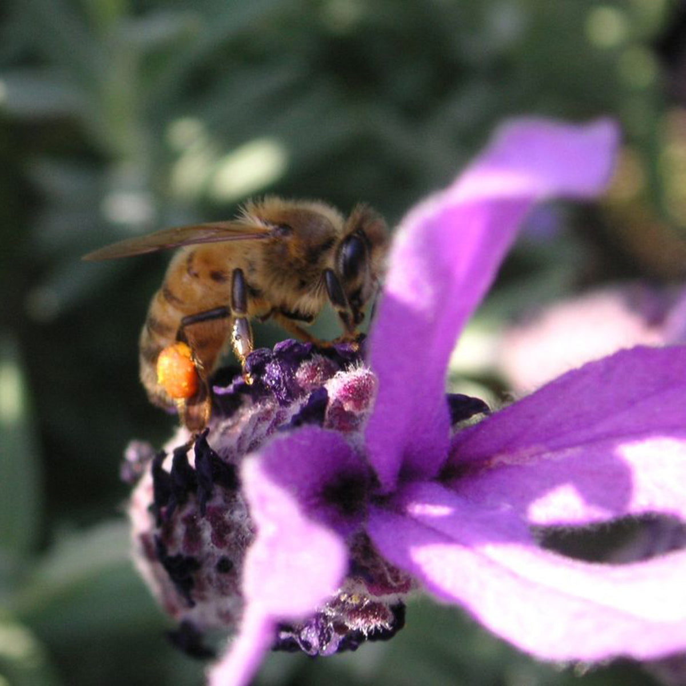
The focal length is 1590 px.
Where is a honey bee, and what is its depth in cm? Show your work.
Location: (250, 287)
Endpoints: (140, 343), (383, 222)
Apparent size = √((383 - 140)² + (343 - 222)²) = 271 px
Physical size ≈ 1.2 cm
Depth = focal length × physical size / apparent size = 1590 × 1.2 / 271 = 7.0 cm
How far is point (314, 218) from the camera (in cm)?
7.1
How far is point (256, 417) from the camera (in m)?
0.063
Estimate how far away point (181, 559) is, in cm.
6.5
